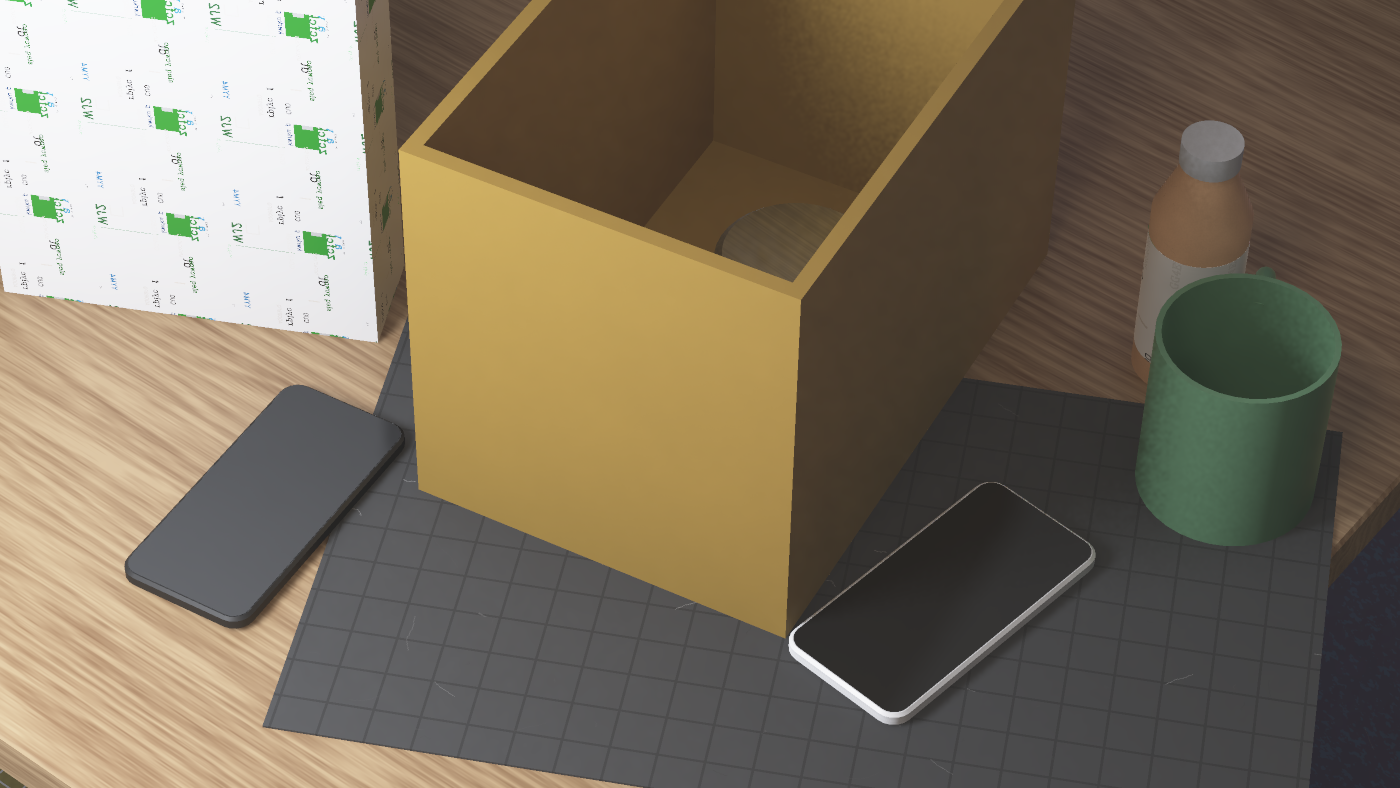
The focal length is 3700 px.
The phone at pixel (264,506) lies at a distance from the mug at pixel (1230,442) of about 0.46 m.
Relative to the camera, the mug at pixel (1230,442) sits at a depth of 1.73 m.
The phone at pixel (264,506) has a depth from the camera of 1.78 m.
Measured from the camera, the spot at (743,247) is 1.87 m away.
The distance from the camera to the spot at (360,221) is 1.81 m.
